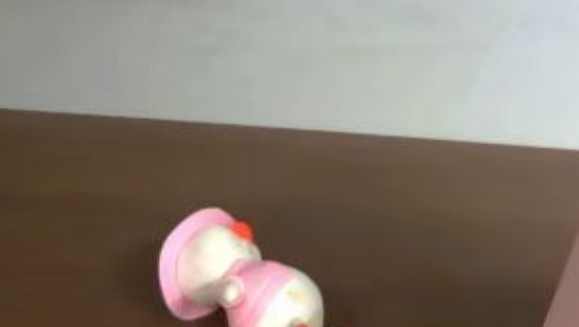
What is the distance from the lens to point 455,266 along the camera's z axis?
0.438m

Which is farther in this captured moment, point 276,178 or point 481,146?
point 481,146

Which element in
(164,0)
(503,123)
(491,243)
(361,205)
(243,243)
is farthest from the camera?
(503,123)

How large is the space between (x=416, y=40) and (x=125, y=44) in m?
0.265

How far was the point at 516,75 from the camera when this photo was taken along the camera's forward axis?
0.608 metres

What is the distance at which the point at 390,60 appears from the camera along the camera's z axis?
60.0 centimetres

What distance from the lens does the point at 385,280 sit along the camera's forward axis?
417 mm

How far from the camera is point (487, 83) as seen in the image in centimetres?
61.1

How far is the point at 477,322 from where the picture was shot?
0.387m

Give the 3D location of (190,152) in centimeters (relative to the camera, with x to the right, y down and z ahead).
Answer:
(-8.7, -0.9, 56.3)

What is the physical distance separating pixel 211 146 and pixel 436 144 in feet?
0.709

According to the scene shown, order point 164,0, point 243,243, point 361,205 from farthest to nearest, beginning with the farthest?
1. point 164,0
2. point 361,205
3. point 243,243

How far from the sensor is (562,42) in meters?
0.595

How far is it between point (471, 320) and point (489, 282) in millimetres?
45

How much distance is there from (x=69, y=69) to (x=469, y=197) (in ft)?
1.241

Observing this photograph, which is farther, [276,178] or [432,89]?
[432,89]

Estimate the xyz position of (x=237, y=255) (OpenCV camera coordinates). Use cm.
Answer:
(-2.9, 5.1, 35.2)

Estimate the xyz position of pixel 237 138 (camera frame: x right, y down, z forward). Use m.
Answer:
(-0.049, -0.022, 0.596)

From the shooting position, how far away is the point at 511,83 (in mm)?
611

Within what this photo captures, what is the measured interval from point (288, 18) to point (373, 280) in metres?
0.271

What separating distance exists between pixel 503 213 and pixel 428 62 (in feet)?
0.546

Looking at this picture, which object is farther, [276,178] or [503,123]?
[503,123]

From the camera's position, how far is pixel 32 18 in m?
0.582
